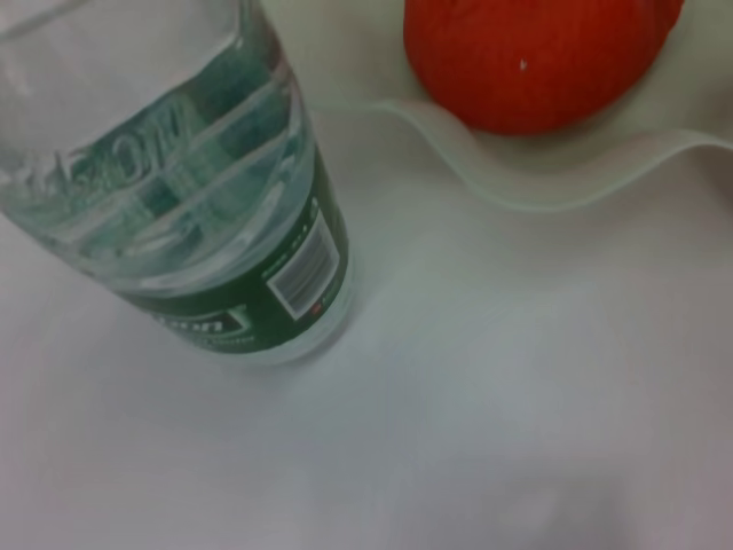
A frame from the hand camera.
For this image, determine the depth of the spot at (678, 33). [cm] The camera is 24.0 cm from the spot at (678, 33).
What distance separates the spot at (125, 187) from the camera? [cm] Its depth is about 11.0 cm.
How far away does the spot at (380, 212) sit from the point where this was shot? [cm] It's roughly 23.2 cm from the lens.
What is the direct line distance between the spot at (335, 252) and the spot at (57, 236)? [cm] approx 7.4 cm
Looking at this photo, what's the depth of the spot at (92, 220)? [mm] 113 mm.
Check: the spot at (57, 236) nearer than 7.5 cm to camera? nope
